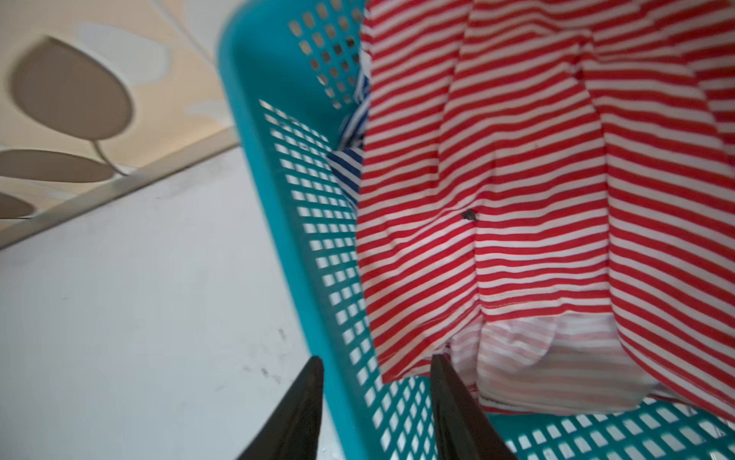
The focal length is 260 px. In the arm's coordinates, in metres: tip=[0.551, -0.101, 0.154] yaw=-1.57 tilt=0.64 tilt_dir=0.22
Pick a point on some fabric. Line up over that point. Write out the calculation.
Fabric: pixel (552, 115)
Going straight down, the gripper lands at: (391, 326)
Offset right in the image ≈ 0.095 m
Offset up in the image ≈ 0.115 m
Image right, in the arm's axes = (cos(yaw), sin(yaw)) = (cos(-1.57), sin(-1.57)) = (0.001, -1.000)
Image up, in the arm's axes = (-sin(yaw), cos(yaw)) = (1.000, 0.001)
Move = offset right * image right + offset up * image up = 0.095 * (0.001, -1.000) + 0.115 * (1.000, 0.001) = (0.115, -0.095) m
Goal = tip + move = (0.551, -0.101) + (0.115, -0.095) = (0.666, -0.196) m
Length of the move = sqrt(0.115^2 + (-0.095)^2) = 0.149 m
Lined up already (within 0.02 m)? 0.149 >= 0.02, so no
